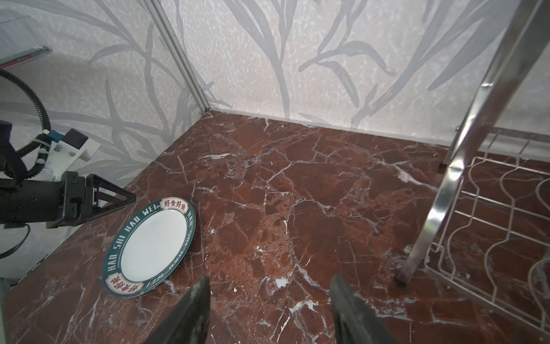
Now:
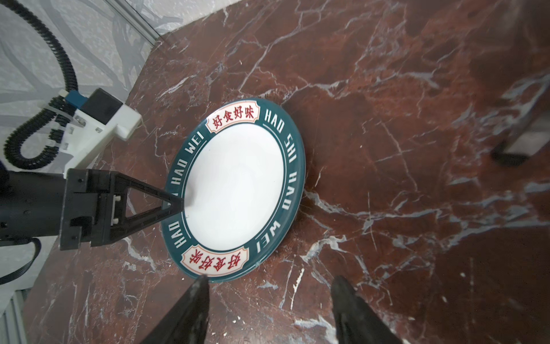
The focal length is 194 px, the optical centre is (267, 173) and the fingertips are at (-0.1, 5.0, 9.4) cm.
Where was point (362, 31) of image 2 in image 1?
[347, 182]
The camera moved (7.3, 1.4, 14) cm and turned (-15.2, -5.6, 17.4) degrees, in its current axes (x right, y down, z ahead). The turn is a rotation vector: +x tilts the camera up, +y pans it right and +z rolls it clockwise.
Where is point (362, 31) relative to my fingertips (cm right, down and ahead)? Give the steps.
In image 1: (347, 182)
Lens distortion: small, but non-square pixels can throw off triangulation
Depth by eye ≈ 22.4 cm
Right of the camera ≈ 11.0 cm
Down from the camera ≈ -15.5 cm
Offset = (right, down, depth) − fingertips = (11.0, -15.5, 22.4) − (-0.1, 5.0, 9.4) = (11.1, -20.5, 13.0) cm
Between the fingers? no
